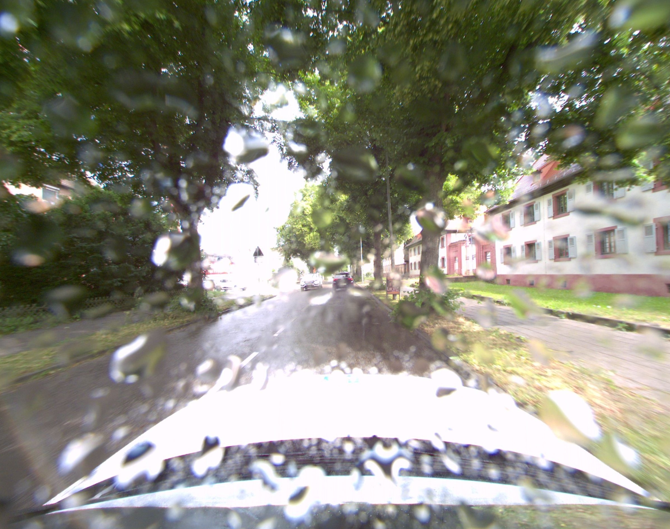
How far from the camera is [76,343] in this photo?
255 inches

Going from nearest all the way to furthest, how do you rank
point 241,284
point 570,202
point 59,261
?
1. point 59,261
2. point 570,202
3. point 241,284

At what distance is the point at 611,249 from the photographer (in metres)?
15.0

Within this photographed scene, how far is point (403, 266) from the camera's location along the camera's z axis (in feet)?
229

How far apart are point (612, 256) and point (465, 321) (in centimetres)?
1463

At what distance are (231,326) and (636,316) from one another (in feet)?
35.5

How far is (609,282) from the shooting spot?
14.9m

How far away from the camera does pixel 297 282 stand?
53208 millimetres

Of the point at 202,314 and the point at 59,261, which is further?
the point at 59,261

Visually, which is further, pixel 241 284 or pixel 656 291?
pixel 241 284

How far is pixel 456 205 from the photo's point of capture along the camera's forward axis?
13.3 metres

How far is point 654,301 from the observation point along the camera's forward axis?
864 centimetres

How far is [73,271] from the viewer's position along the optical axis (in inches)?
464

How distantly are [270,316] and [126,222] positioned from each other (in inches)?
490

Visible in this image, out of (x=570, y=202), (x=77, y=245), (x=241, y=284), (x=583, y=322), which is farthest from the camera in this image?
(x=241, y=284)

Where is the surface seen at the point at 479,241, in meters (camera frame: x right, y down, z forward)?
(16.06, -2.48, 29.76)

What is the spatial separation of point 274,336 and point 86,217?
13561 mm

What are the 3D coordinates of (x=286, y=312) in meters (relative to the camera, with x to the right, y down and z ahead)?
(-1.88, 1.88, 10.69)

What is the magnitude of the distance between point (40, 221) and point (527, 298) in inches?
836

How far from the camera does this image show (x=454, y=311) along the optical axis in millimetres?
7776

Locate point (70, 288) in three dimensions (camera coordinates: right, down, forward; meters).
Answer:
(-11.26, 1.04, 11.97)

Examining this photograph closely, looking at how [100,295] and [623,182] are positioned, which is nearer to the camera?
[623,182]

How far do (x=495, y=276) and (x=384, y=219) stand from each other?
14110 millimetres
